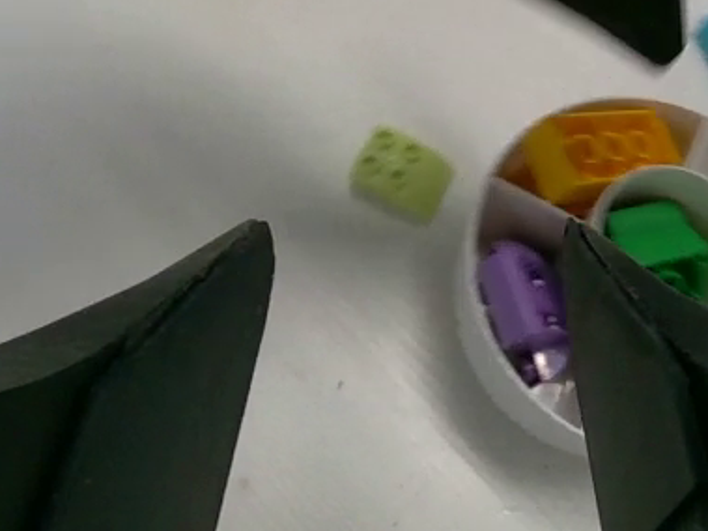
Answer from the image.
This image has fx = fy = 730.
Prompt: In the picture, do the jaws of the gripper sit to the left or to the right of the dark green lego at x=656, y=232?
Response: left

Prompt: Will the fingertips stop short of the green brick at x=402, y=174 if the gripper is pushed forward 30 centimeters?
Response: no

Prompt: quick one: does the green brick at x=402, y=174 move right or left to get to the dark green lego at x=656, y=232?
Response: right

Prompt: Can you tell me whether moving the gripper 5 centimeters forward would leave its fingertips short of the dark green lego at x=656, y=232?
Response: yes

